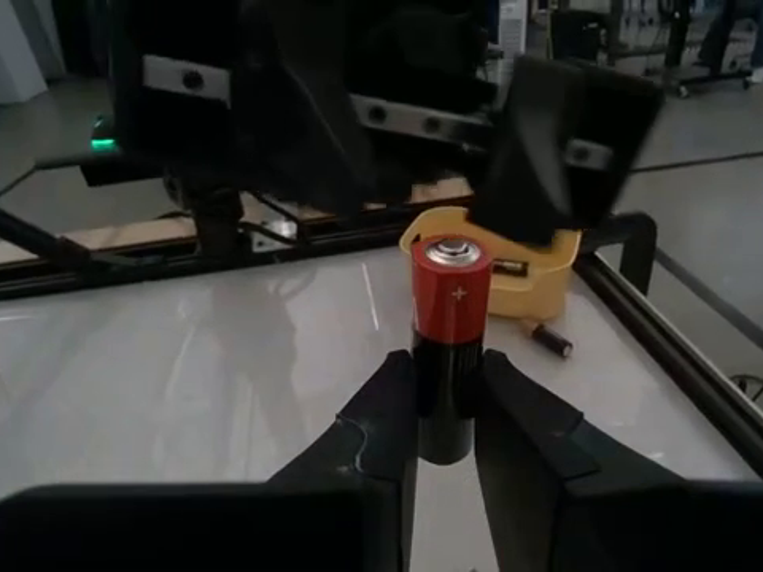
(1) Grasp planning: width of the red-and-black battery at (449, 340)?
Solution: 0.5 inches
